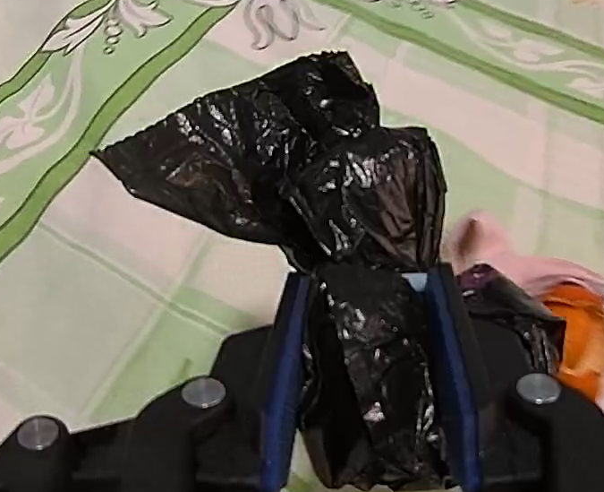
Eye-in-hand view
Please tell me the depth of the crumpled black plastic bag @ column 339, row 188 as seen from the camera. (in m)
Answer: About 0.130 m.
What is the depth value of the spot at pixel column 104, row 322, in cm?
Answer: About 23.9 cm.
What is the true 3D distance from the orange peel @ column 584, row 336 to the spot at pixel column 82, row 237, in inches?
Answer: About 9.8 in.
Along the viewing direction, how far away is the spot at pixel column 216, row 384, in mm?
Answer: About 84 mm.
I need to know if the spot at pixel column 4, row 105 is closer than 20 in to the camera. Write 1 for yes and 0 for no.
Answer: 1
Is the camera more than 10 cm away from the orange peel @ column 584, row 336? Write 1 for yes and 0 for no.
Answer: 1
